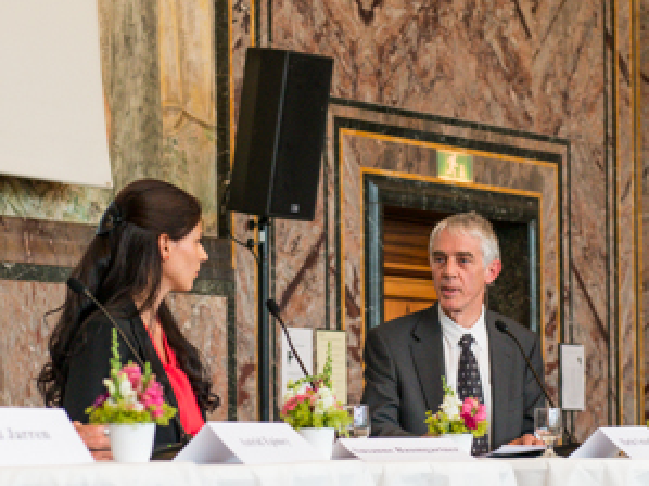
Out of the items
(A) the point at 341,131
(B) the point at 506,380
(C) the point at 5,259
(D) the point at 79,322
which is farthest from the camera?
(A) the point at 341,131

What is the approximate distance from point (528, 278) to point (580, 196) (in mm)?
641

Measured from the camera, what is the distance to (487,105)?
8227 mm

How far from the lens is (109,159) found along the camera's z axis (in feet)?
20.6

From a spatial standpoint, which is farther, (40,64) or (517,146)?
(517,146)

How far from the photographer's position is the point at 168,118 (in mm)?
6619

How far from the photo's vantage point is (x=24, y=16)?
19.7 ft

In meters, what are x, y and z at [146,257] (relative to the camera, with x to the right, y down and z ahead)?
(-0.36, 0.03, 3.78)

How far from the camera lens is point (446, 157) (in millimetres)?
7963

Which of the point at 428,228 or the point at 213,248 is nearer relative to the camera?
the point at 213,248

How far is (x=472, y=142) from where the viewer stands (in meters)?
8.11

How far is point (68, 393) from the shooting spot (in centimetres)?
359

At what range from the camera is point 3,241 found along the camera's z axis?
5907 mm

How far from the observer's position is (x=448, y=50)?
8031mm

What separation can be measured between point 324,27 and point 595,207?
2112mm

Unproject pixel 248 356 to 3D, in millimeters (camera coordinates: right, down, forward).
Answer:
(-283, 424, 6947)

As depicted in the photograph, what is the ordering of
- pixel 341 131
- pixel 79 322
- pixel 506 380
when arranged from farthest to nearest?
pixel 341 131, pixel 506 380, pixel 79 322

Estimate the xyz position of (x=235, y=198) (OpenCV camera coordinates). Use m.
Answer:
(-0.29, -0.14, 6.09)

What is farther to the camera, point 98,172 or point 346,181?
point 346,181

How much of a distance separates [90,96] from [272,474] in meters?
3.68

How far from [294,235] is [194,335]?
0.75 m

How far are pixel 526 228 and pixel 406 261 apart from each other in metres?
0.60

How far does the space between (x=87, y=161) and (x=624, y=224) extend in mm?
3767
